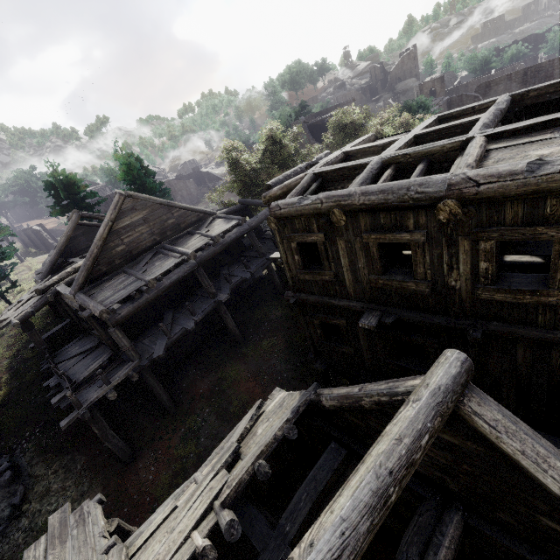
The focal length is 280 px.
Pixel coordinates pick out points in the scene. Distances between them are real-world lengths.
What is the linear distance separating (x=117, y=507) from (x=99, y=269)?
966cm

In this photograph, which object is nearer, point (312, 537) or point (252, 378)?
point (312, 537)

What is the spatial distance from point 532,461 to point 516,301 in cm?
269

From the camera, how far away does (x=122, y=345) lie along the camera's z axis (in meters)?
11.5

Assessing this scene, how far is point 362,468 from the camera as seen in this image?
2867mm

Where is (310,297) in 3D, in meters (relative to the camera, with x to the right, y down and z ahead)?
(0.92, 0.55, 8.56)

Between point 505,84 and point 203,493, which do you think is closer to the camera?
point 203,493

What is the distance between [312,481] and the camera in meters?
5.64

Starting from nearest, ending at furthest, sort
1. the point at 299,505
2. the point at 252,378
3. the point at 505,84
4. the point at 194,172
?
the point at 299,505 → the point at 252,378 → the point at 505,84 → the point at 194,172

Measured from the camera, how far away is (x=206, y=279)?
14125 mm

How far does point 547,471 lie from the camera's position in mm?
3285

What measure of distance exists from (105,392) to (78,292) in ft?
15.0

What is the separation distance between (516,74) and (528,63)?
162 ft

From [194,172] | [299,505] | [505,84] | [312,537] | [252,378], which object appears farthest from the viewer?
[194,172]

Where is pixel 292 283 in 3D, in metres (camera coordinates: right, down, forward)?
(0.40, 0.12, 8.85)

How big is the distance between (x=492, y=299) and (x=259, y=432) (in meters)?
5.53

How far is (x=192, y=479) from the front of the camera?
6.58 metres

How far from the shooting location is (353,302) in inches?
299

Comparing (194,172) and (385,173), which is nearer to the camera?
(385,173)

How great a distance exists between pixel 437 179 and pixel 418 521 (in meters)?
5.83

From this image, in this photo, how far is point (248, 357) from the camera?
14.5 m

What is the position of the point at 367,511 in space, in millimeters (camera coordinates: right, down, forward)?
(803, 2113, 2557)

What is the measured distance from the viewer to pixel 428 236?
546 centimetres
